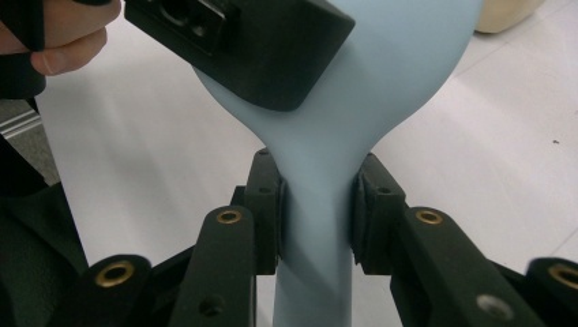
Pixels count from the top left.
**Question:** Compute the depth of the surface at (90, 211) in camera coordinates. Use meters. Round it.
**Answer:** Roughly 0.18m

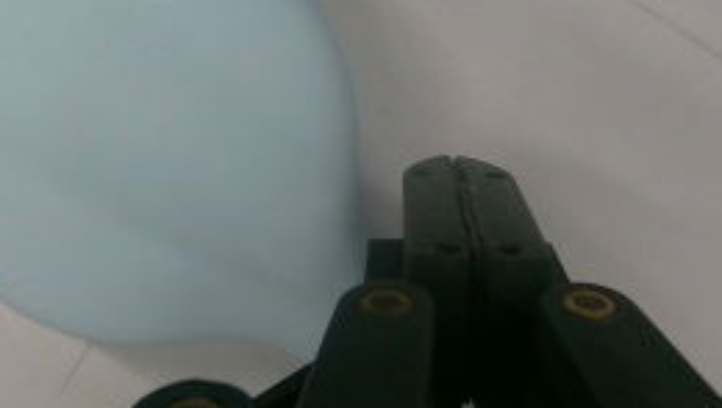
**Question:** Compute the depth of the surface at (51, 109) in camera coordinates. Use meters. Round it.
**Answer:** Roughly 0.11m

